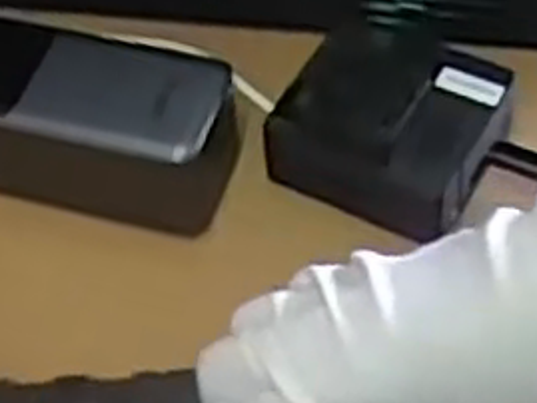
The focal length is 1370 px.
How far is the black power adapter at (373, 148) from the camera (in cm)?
53.6
